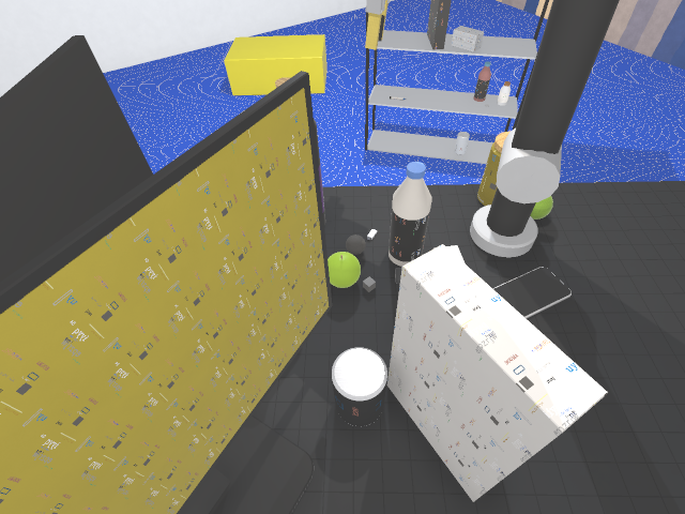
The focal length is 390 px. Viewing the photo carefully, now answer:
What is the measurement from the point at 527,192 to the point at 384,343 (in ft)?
1.144

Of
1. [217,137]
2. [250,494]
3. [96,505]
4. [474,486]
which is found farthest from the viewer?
[250,494]

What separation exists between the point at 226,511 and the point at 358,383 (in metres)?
0.236

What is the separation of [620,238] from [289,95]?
30.75 inches

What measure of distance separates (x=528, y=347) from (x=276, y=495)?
0.386 metres

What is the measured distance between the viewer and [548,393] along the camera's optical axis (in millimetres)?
300

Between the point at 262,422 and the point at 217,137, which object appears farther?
the point at 262,422

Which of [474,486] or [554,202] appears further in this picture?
[554,202]

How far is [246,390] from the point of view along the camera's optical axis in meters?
0.439

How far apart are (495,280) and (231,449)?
53.2 centimetres

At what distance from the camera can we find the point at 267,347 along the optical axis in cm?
44.2

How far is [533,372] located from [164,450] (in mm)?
321

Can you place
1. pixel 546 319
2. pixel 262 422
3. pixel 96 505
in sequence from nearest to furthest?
pixel 96 505
pixel 262 422
pixel 546 319

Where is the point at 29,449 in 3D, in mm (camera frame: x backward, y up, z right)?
(-226, -111, -181)

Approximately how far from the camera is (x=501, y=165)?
0.648 metres

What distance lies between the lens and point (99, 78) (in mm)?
735

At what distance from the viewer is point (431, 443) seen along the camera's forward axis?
1.798 feet

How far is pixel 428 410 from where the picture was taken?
0.501 m

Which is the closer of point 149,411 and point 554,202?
point 149,411

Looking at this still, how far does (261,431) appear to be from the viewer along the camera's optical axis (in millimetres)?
565

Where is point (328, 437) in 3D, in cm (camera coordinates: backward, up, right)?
(-56.6, -26.1, -2.1)

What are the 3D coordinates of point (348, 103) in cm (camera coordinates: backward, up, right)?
(-278.9, 109.7, 4.2)

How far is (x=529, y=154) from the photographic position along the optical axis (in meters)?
0.610
